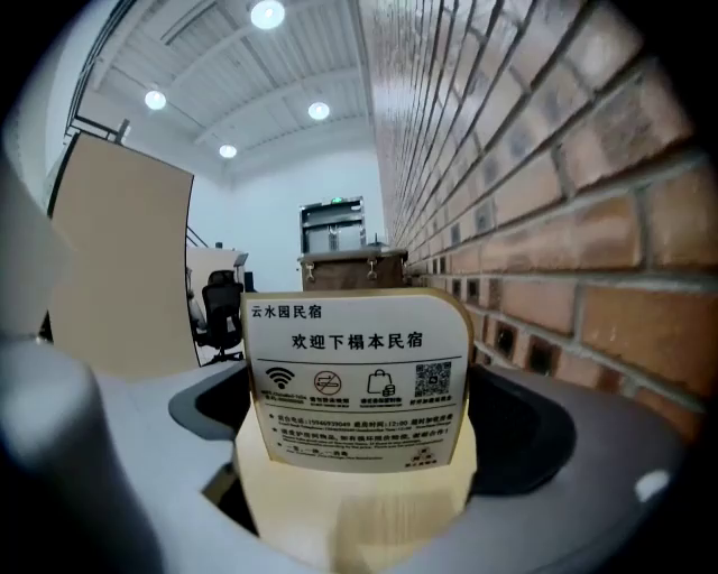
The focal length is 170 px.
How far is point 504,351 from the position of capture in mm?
186

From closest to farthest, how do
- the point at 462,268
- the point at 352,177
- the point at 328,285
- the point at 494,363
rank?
1. the point at 494,363
2. the point at 462,268
3. the point at 328,285
4. the point at 352,177

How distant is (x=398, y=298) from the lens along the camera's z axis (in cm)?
8.2

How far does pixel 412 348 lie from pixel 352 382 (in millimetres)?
35

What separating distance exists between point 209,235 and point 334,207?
4079 millimetres

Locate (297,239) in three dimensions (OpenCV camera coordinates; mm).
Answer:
(-1717, -1296, 4715)

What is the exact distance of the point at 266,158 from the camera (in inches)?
183.23

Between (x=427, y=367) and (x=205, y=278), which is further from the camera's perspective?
(x=205, y=278)

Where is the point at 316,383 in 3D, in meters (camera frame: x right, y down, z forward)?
(-0.021, 0.054, 0.082)

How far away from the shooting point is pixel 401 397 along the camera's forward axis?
3.06 inches

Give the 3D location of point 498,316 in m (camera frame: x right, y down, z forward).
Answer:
(0.210, 0.049, 0.205)

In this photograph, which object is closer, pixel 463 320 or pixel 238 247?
pixel 463 320

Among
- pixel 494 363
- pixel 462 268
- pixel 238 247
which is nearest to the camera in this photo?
pixel 494 363

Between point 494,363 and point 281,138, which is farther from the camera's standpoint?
point 281,138

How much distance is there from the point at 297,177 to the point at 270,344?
585.6cm

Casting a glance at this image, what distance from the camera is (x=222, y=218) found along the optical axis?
4704 mm

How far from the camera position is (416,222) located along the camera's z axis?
0.700 metres

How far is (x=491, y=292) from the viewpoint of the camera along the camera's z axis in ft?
0.729

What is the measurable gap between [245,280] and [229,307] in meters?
2.330

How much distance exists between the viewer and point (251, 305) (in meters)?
0.088

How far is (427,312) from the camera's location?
8.0 cm

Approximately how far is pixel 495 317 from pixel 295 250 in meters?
5.055

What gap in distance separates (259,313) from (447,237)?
43.5 centimetres
